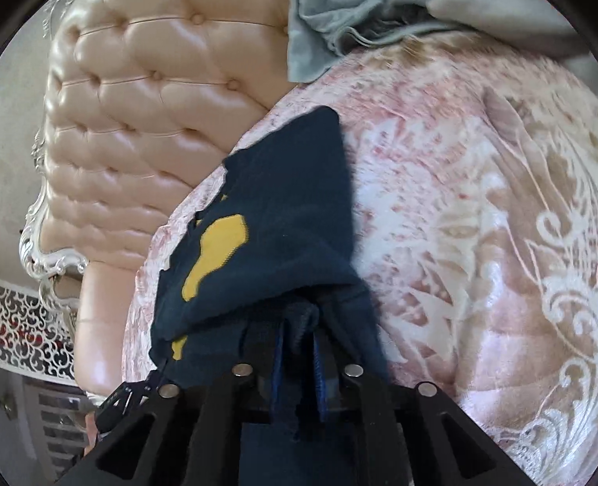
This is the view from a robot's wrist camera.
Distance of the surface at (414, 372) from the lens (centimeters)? 8.4 cm
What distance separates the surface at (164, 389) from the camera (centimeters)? 5.9 cm
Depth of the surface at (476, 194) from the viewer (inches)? 3.5 in
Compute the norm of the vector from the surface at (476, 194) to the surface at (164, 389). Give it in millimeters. 150 mm
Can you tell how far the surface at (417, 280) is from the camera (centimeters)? 10.1 cm
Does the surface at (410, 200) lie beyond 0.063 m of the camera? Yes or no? Yes
